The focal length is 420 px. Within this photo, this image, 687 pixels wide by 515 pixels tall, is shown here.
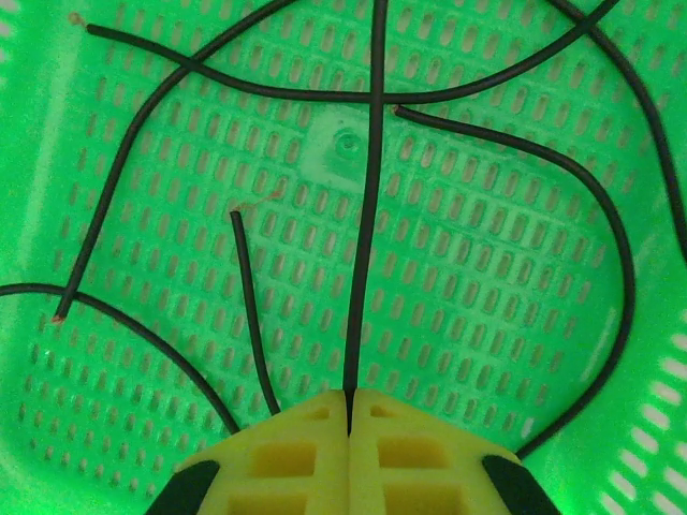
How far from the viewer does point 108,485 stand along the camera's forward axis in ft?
0.493

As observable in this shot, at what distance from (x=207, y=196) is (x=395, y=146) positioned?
6.1cm

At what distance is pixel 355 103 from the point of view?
12.9 centimetres

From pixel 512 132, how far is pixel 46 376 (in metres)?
0.175

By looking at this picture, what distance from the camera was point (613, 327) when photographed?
0.129 m

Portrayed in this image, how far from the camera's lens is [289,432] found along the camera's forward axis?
72mm

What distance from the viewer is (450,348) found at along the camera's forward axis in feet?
0.441

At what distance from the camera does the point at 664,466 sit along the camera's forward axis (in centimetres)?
11.3

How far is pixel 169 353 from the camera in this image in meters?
0.139

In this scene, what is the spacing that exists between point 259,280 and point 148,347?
4.6cm

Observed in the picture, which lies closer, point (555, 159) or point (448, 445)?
point (448, 445)

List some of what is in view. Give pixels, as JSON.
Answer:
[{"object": "black cable", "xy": [365, 215]}]

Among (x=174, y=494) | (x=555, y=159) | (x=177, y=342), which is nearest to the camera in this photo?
(x=174, y=494)

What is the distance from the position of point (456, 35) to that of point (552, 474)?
5.48 inches

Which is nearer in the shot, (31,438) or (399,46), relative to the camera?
(399,46)

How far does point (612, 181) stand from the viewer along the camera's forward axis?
0.409 ft

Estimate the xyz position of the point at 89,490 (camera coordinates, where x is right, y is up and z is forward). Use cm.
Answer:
(-9.2, -8.4, 15.1)

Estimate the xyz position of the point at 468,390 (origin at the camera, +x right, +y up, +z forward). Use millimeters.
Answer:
(40, -43, 135)
